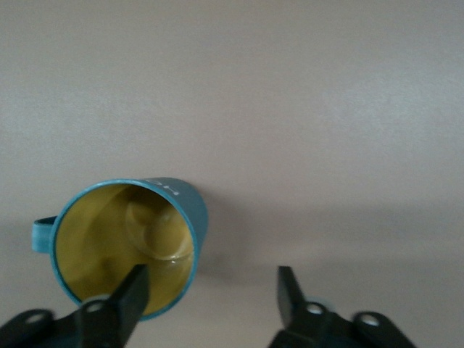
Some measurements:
[request] Q: in the gripper's frame, how should the end effector translate to align with the handle located at <42, 226>? I need it in inches.
[reply] Left 4.2 in; up 1.1 in.
[request] What planar nudge makes the fingers point straight at the cup located at <121, 224>? I need it in inches.
[reply] Left 3.3 in; up 0.3 in.
[request] What's the along-axis gap between the gripper tips and the cup located at <121, 224>? I need it in inches.
[reply] 3.1 in.
[request] What forward advance puts the fingertips level with the handle located at <42, 226>? I need it in inches.
[reply] 0.5 in.
